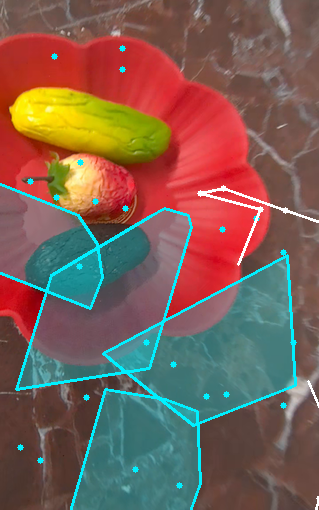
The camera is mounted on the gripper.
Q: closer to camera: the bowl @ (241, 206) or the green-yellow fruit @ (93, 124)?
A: green-yellow fruit
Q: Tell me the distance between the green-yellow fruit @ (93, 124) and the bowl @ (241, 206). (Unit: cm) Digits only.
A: 13.6
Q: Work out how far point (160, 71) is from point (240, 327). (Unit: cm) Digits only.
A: 24.5
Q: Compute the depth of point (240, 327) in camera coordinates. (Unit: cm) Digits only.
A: 30.0
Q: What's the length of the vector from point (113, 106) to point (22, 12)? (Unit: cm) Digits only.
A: 14.9
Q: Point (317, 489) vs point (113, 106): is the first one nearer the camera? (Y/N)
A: N
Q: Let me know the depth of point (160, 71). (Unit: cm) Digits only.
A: 25.0
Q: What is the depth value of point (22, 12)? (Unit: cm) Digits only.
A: 25.8
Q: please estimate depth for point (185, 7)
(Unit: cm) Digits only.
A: 32.1
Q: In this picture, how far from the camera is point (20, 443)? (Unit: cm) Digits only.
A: 23.2
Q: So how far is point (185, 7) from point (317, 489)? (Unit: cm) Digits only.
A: 50.9
